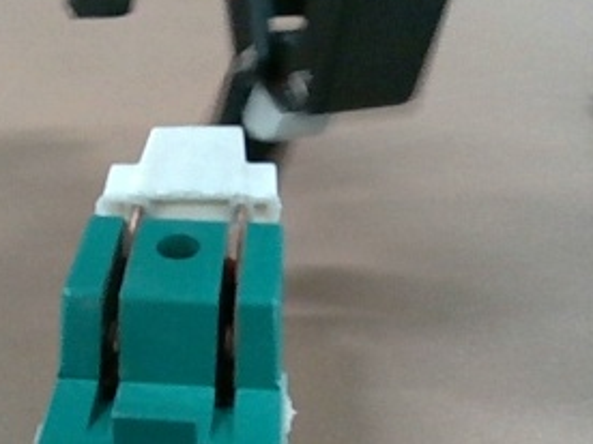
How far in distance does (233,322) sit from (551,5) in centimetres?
33.8

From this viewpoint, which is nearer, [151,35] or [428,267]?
[428,267]

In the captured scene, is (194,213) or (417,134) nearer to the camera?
(194,213)

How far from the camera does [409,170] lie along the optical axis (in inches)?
11.57

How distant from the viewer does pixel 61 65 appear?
13.99 inches

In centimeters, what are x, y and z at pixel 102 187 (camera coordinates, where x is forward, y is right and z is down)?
(27.3, -6.5, -1.1)

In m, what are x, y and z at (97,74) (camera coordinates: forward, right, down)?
(0.350, -0.085, -0.063)

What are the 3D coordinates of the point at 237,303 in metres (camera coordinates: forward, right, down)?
(0.152, -0.011, 0.015)

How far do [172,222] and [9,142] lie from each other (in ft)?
0.50

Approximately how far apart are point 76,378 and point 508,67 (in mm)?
272

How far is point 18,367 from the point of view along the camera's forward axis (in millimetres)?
199

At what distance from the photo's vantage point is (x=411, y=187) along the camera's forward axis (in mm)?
284

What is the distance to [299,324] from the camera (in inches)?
8.70

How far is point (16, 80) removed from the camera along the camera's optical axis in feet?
1.12

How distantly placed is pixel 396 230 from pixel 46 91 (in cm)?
16.0

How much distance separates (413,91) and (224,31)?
210 mm

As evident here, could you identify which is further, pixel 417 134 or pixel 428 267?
pixel 417 134

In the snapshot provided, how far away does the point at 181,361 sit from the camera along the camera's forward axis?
151mm

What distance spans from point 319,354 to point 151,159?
6.6 cm

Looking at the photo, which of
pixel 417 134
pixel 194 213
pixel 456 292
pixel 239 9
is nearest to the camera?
pixel 194 213

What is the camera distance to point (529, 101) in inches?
13.58

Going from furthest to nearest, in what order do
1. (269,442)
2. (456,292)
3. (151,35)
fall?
(151,35) → (456,292) → (269,442)

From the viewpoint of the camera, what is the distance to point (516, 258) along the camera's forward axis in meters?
0.25
